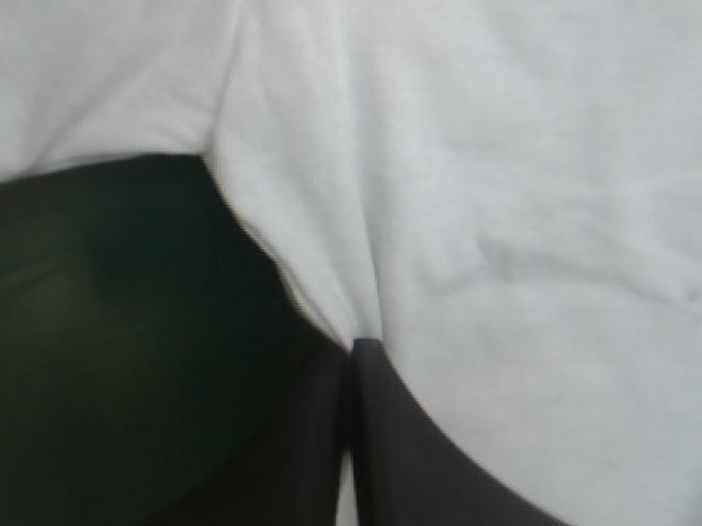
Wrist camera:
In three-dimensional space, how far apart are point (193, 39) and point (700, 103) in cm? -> Approx. 12.0 cm.
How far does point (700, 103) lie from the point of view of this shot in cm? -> Approx. 13.4 cm.
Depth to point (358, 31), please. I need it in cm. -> Approx. 11.4 cm.
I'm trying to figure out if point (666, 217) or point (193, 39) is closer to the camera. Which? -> Point (193, 39).
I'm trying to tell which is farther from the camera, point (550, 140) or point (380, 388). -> Point (550, 140).
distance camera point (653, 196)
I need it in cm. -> Approx. 13.8 cm.
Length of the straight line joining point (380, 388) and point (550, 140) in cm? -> Approx. 7.6 cm.
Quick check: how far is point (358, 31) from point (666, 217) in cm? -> Approx. 9.1 cm.
